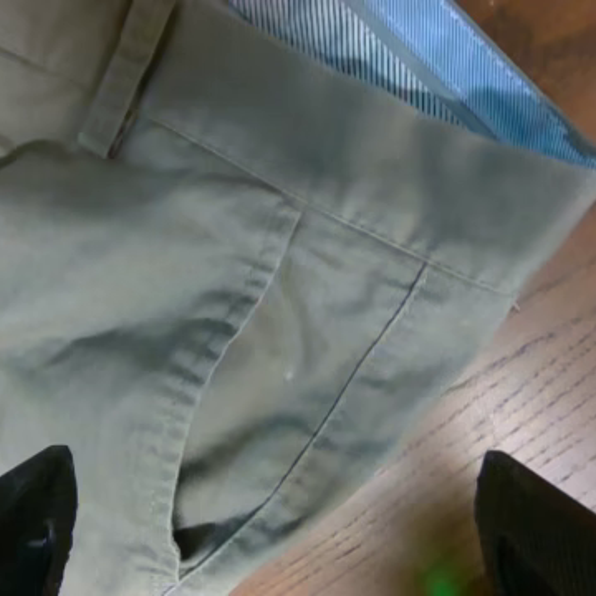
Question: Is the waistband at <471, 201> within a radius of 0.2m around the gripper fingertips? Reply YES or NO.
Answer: YES

